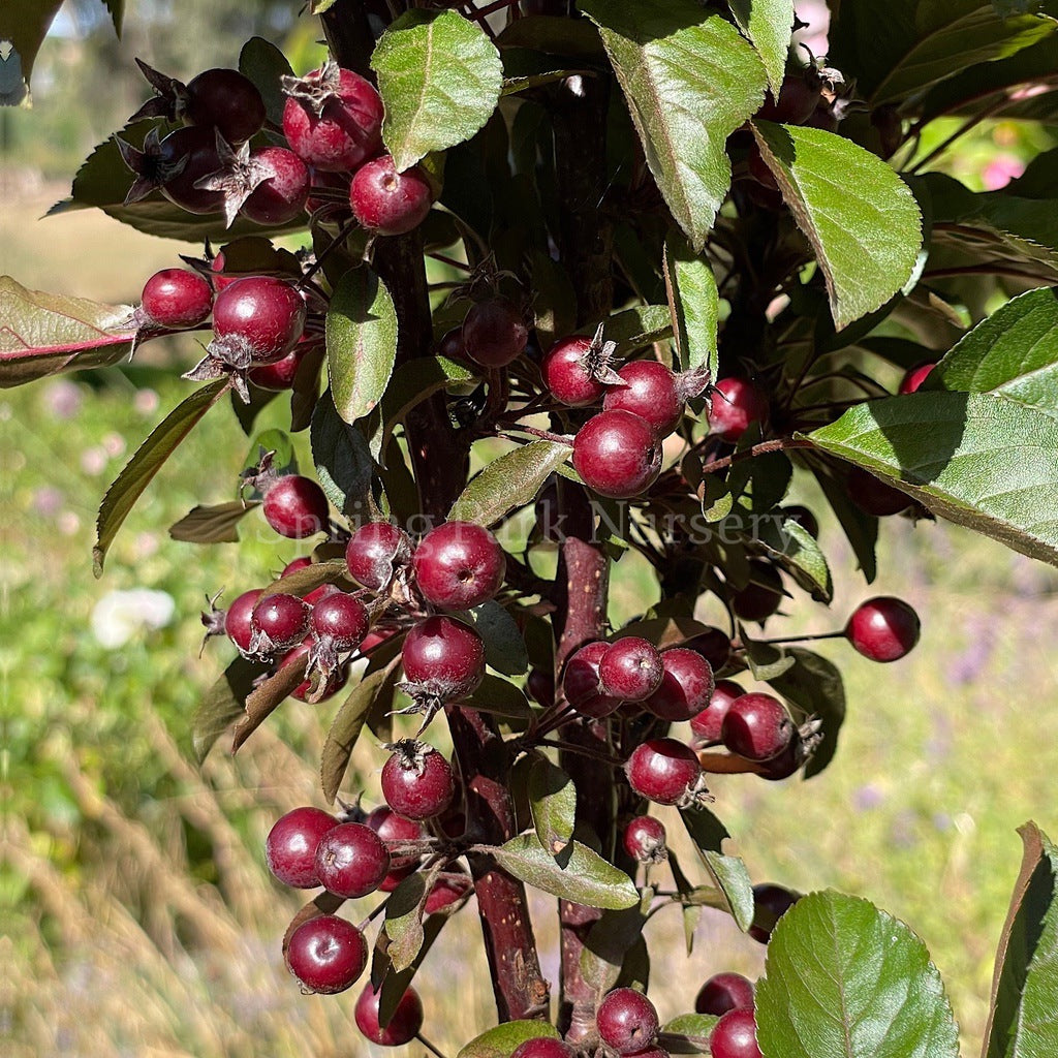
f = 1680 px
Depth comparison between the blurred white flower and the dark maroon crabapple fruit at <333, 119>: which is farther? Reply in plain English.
The blurred white flower is further.
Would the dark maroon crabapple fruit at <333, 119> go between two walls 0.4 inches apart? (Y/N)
N
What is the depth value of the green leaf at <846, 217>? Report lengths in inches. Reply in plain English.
Close to 13.7 inches.
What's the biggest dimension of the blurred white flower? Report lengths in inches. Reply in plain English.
Maybe 2.8 inches.
